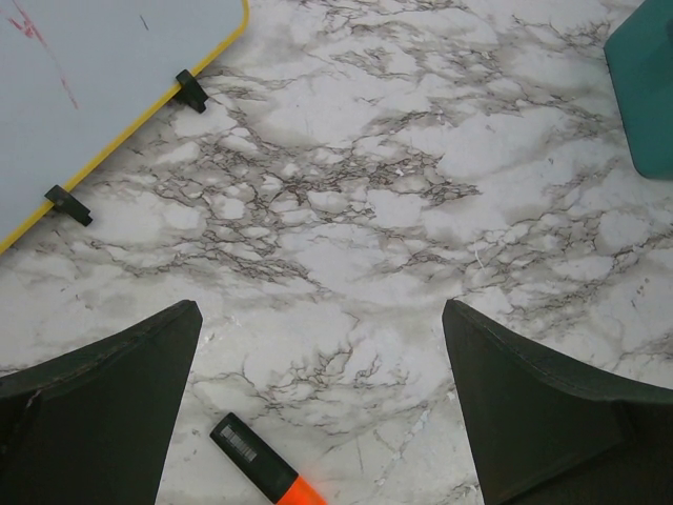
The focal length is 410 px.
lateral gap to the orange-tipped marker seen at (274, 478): left: 43mm
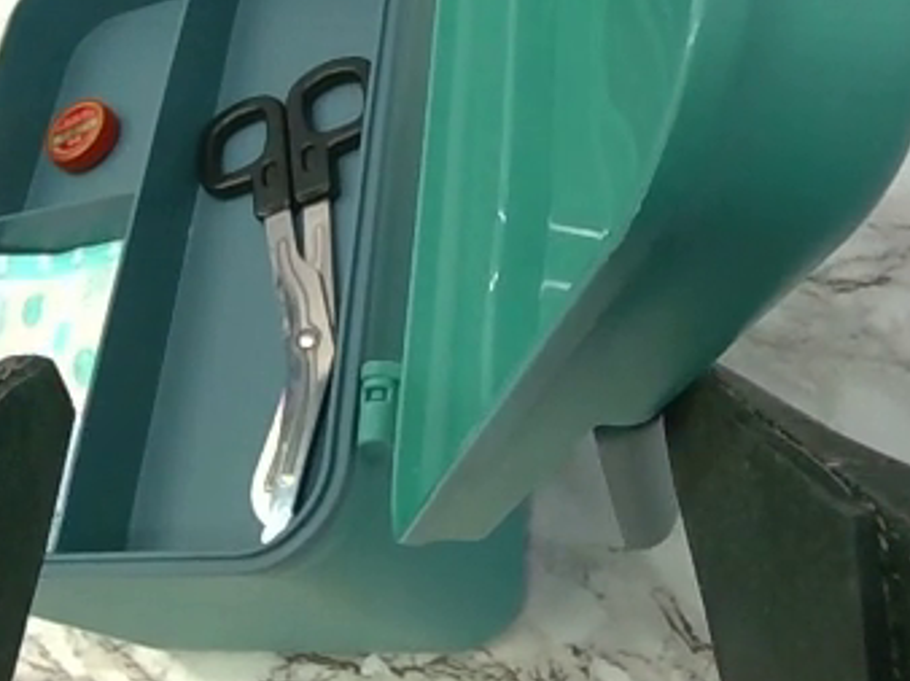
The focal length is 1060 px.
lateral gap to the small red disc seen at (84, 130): left: 97mm
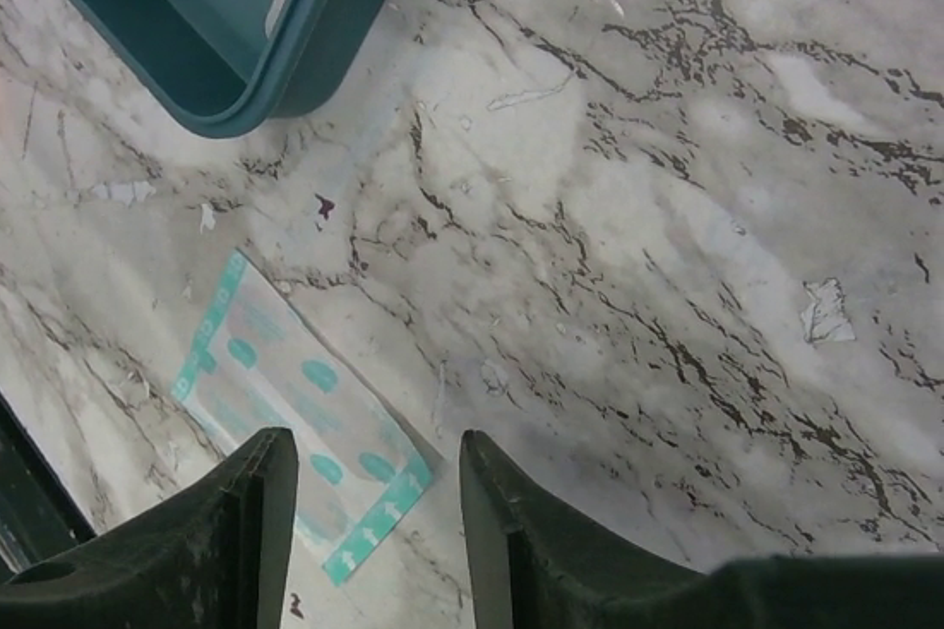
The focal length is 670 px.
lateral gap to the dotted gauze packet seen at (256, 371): left: 39mm
